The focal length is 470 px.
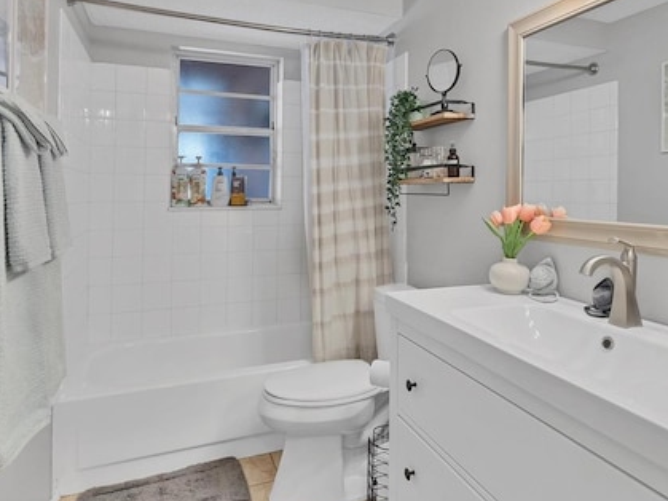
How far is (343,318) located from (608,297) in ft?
4.96

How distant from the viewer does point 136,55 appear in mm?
2755

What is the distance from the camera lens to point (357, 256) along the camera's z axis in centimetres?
262

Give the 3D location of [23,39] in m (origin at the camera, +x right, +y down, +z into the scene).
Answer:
(-0.92, -0.63, 1.42)

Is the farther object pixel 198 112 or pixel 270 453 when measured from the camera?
pixel 198 112

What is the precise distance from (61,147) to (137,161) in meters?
1.59

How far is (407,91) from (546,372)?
1806 mm

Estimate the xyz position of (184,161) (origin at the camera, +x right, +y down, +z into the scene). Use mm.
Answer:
(-938, -567, 3004)

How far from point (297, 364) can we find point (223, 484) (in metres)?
0.60

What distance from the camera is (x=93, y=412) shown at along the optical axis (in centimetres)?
209

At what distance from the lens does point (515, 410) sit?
953 mm

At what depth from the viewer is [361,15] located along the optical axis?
2.41 meters

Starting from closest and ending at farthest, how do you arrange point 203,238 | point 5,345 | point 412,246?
point 5,345
point 412,246
point 203,238

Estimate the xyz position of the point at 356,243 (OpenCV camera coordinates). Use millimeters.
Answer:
(131, -46, 2604)

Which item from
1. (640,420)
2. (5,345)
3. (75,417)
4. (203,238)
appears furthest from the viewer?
(203,238)

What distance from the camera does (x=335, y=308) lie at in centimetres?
256

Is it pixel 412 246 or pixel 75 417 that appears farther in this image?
pixel 412 246

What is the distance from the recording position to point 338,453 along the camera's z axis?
2.02 metres

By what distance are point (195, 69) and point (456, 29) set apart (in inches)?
69.6

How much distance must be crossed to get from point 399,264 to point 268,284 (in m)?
0.94

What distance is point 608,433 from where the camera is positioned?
73 centimetres

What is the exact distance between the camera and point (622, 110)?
50.0 inches

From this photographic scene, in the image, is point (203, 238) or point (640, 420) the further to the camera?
point (203, 238)
